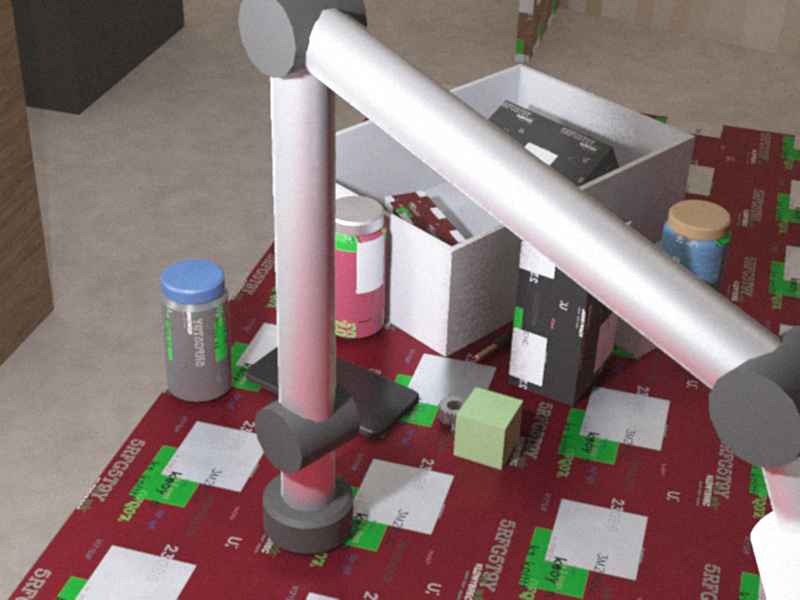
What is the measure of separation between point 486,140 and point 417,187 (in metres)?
0.789

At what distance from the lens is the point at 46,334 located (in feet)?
8.773

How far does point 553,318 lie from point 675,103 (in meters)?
2.700

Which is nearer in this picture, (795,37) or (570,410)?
(570,410)

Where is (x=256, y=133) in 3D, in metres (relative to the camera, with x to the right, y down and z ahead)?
(-0.386, -0.448, 3.486)

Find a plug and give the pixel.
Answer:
(495, 346)

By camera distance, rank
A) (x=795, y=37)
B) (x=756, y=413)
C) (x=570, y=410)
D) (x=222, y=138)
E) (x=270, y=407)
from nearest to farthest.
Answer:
(x=756, y=413) → (x=270, y=407) → (x=570, y=410) → (x=222, y=138) → (x=795, y=37)

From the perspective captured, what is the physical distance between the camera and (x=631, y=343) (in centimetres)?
127.7

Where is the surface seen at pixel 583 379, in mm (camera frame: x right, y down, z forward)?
(172, 74, 1213)

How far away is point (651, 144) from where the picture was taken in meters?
1.470

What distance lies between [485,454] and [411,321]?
0.207 m

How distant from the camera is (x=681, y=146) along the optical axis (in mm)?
1417

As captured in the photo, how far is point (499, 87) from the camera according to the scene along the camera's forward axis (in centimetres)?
156.5

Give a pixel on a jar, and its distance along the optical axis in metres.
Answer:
[359,267], 1.240 metres

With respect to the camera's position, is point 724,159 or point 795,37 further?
point 795,37

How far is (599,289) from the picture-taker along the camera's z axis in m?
0.717

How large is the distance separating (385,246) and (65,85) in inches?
97.49

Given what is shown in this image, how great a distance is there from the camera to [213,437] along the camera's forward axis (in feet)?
3.799

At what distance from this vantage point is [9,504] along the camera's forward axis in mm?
2244
